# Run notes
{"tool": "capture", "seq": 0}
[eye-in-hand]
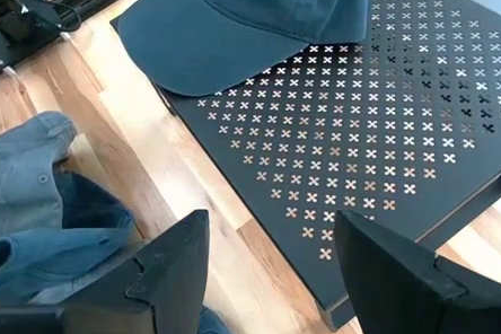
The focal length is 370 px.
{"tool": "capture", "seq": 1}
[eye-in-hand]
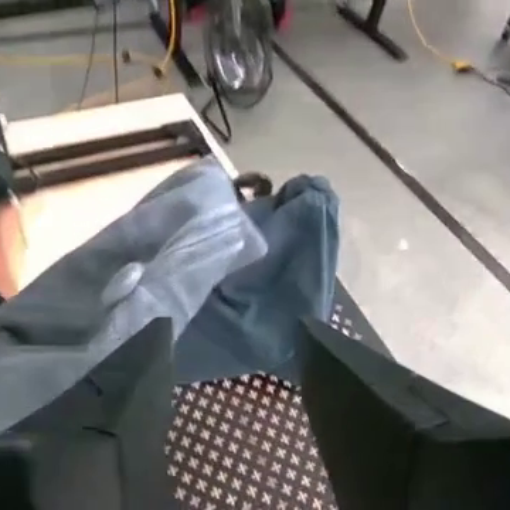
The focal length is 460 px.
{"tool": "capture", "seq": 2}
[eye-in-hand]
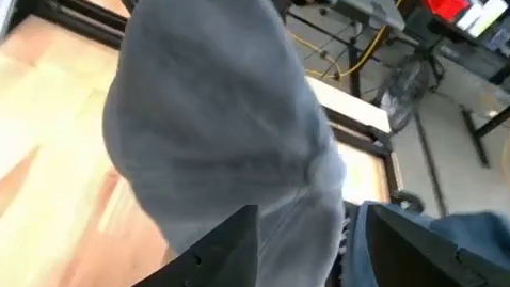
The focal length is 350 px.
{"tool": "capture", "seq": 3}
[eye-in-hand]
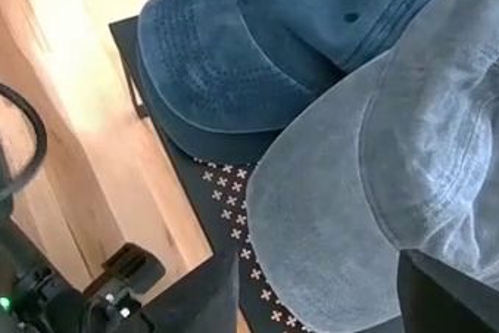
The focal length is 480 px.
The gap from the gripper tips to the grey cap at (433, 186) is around 16.3 centimeters.
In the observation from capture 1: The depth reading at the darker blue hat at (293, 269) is 34.2 centimeters.
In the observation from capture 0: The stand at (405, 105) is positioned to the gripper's right.
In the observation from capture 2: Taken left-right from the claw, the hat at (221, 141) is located 3.6 centimeters to the left.
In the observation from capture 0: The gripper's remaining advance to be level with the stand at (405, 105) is 14.6 centimeters.
